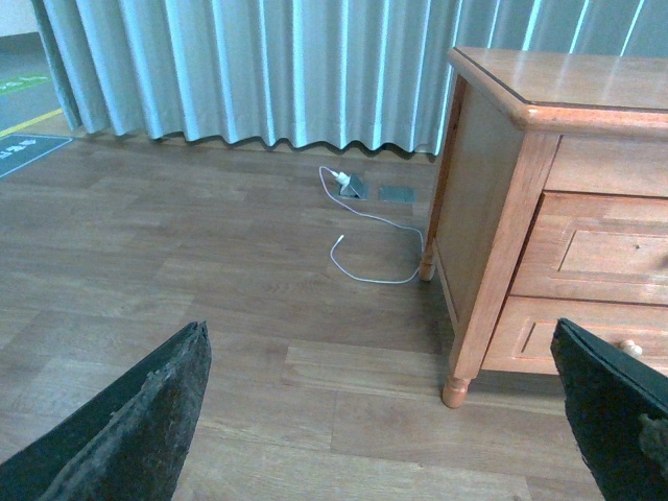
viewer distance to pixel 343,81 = 156 centimetres
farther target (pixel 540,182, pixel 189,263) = pixel 189,263
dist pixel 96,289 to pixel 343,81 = 111 centimetres
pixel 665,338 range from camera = 57 centimetres
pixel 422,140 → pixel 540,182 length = 132 centimetres
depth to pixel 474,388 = 75 centimetres
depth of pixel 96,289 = 96 centimetres
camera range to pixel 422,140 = 170 centimetres
